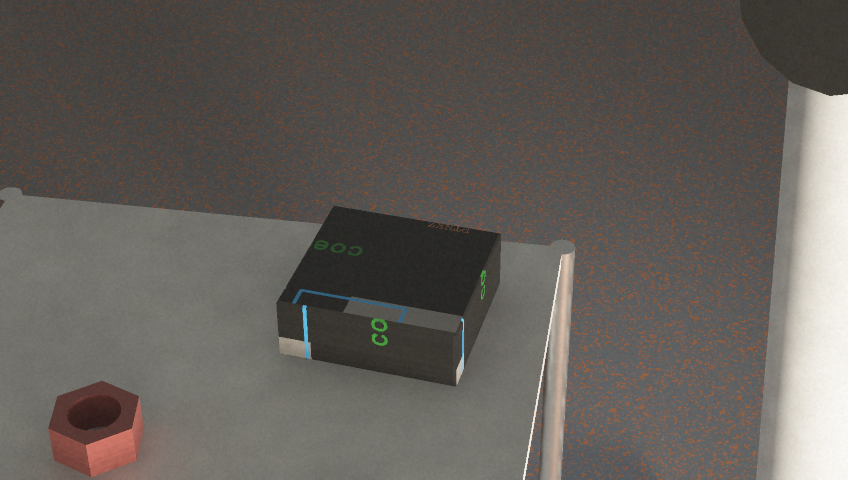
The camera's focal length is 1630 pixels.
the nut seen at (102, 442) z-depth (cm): 61.6
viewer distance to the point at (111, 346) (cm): 68.6
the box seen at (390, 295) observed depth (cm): 66.8
